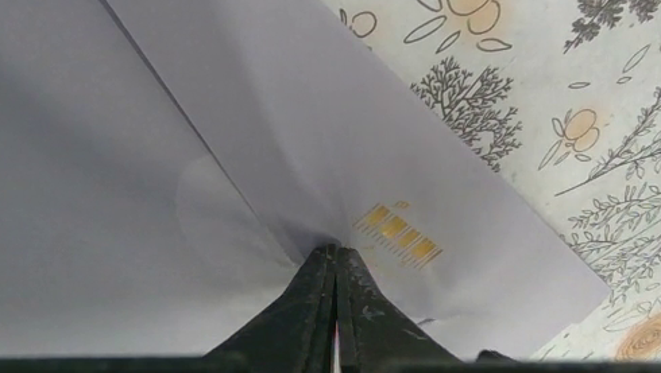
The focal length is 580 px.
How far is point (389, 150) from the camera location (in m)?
0.138

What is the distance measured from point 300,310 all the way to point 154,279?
53mm

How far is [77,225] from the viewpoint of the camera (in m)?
0.120

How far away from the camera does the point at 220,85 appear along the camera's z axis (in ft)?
0.370

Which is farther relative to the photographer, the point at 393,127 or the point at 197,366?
the point at 393,127

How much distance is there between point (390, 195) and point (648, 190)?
4.02 inches

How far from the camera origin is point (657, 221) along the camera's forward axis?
0.678ft

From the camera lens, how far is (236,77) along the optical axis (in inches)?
4.44

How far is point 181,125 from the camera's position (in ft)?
0.378

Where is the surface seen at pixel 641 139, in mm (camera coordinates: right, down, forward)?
(94, -14, 173)

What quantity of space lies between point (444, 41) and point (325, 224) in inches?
2.05

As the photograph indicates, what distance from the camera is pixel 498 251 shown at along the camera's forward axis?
17.8cm

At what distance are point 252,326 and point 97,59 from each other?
5.4 centimetres

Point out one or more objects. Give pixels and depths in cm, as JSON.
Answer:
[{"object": "envelope", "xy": [80, 152], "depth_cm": 11.1}]

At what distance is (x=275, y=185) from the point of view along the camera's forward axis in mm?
132

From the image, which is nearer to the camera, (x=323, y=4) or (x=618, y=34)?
(x=323, y=4)

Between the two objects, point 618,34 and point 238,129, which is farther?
point 618,34

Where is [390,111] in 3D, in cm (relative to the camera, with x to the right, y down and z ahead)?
(1.4, -1.7, 13.1)
